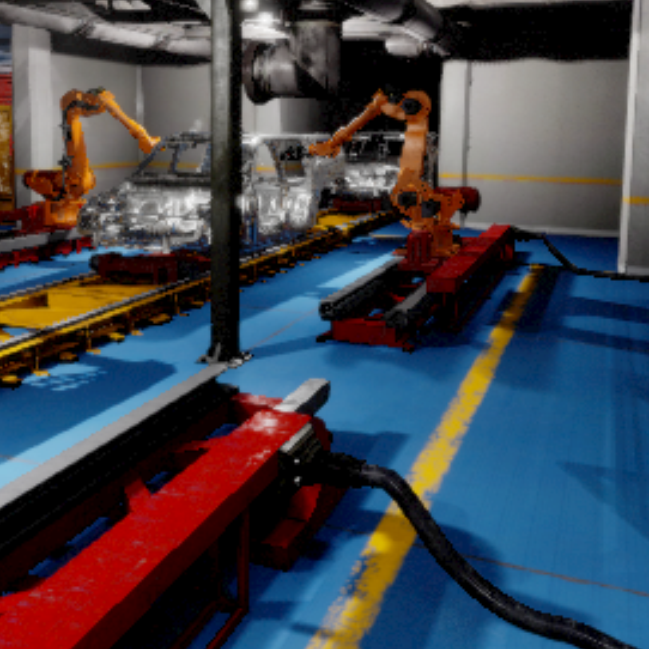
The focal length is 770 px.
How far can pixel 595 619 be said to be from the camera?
133 inches

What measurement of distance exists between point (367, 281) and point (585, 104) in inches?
324

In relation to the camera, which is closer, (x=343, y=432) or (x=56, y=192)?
(x=343, y=432)

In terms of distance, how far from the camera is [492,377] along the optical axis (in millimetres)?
6293

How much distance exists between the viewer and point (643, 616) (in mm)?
3391

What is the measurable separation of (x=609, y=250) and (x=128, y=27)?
28.0ft

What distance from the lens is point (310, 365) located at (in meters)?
6.49

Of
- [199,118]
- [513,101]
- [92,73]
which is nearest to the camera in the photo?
[513,101]

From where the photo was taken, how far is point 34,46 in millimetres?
13238

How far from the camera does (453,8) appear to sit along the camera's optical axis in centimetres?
1108

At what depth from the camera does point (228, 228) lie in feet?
20.2

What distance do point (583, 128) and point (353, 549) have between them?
12.2 metres

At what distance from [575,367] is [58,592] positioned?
512 centimetres

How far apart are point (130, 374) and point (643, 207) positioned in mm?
7480

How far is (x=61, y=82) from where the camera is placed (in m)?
14.5

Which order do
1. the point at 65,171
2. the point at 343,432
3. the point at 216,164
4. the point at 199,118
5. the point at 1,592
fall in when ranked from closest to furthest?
the point at 1,592, the point at 343,432, the point at 216,164, the point at 65,171, the point at 199,118

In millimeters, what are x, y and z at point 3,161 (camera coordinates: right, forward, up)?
(-6063, 14073, 3145)

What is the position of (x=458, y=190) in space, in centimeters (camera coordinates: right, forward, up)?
(165, 931, 171)

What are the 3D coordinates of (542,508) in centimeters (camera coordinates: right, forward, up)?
(114, 424, -92)

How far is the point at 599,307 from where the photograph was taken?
28.6 ft

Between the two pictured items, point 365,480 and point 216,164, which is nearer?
point 365,480

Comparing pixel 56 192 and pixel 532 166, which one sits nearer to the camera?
pixel 56 192

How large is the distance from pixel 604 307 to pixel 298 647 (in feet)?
21.7
